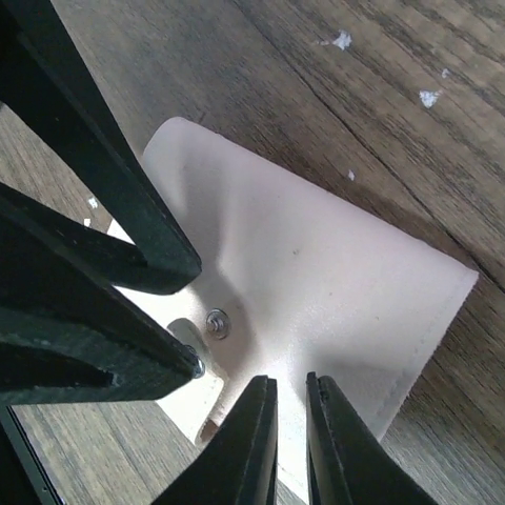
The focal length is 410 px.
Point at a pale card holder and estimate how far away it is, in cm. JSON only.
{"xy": [324, 289], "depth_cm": 10.7}
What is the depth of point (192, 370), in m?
0.091
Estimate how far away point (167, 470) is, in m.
0.146
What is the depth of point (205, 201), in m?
0.122
